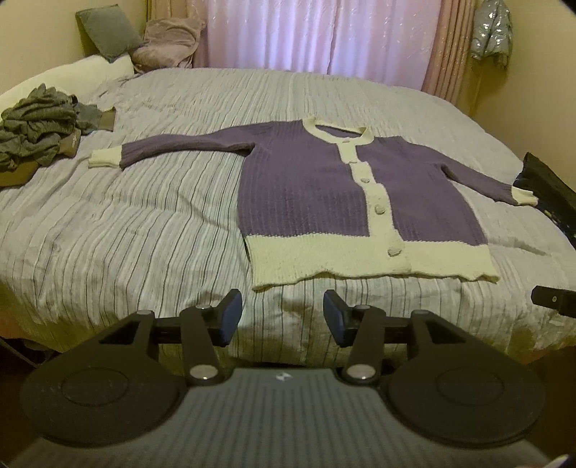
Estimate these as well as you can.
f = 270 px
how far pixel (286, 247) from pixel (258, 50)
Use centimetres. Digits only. 188.5
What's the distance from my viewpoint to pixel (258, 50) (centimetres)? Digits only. 166.0
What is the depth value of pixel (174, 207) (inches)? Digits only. 16.1
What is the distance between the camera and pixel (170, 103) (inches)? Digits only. 32.1
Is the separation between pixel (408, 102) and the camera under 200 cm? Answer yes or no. yes
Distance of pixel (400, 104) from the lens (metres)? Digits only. 1.034
